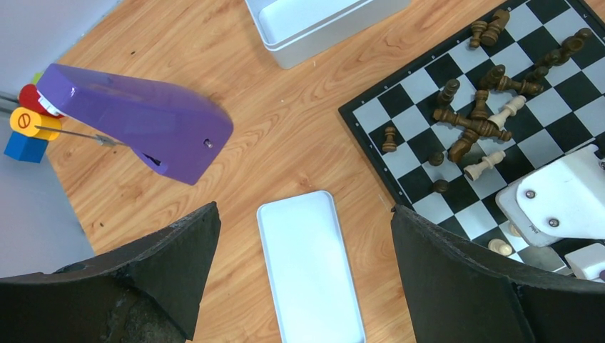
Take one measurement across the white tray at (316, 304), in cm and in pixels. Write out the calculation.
Real size ≈ 10.2 cm
Edges: (270, 282), (348, 265)
Apparent size = √((348 − 270)² + (282 − 265)²) = 80 px
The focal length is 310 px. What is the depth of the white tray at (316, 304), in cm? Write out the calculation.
Depth = focal length × real size / apparent size = 310 × 10.2 / 80 = 39.5 cm
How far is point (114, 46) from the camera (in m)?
0.485
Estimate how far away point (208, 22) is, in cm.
45.0
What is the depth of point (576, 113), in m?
0.318
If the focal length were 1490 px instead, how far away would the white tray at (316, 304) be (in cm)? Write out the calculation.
Depth = focal length × real size / apparent size = 1490 × 10.2 / 80 = 190.0 cm
